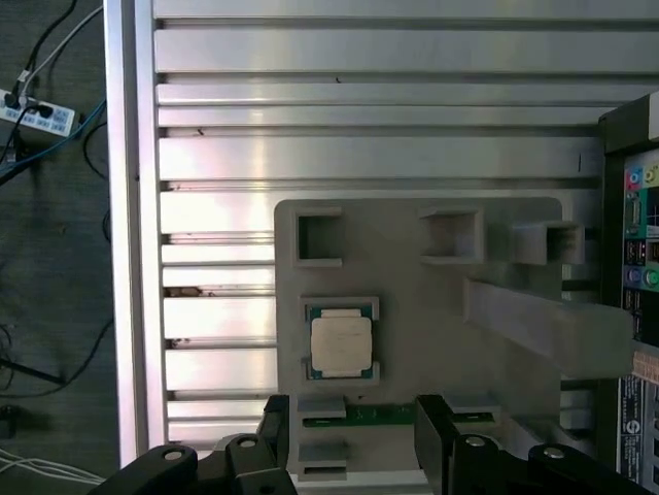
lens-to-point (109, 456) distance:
1.145m
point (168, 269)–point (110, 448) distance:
1.111m
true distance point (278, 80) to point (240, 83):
0.028m
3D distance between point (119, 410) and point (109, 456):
1.061m
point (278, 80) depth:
0.303m
